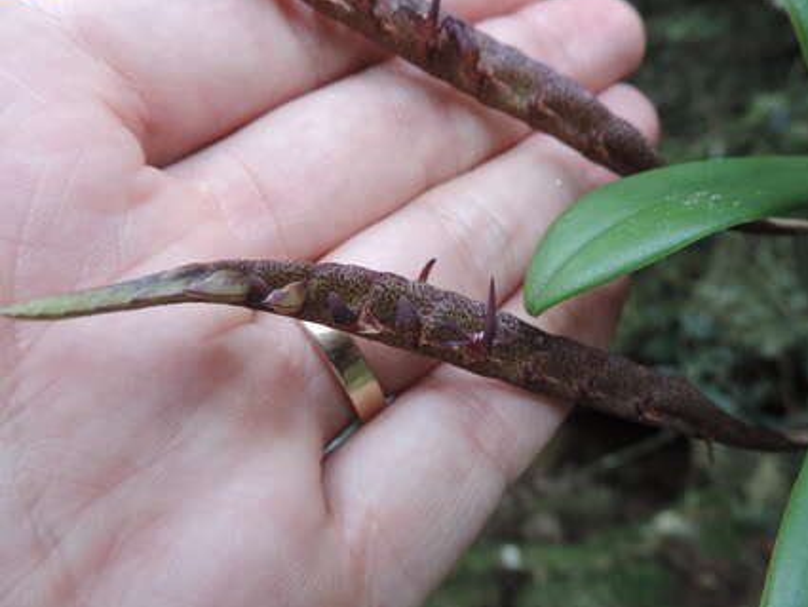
In terms of distance to the camera, between the pointed bract located at (221, 288) and the gold ring located at (348, 370) the larger belongs to the gold ring.
The camera sees the green leaf located at (666, 219) at a depth of 17 centimetres.
Relative to the camera, the point at (609, 212) sits at a depth of 17 centimetres.
The camera sees the point at (611, 37) at a depth of 24 centimetres.
In this photo, of the point at (548, 111) and the point at (561, 250), the more distant one is the point at (548, 111).
Between the green leaf located at (666, 219) and the pointed bract located at (221, 288), the distance is 7 centimetres.
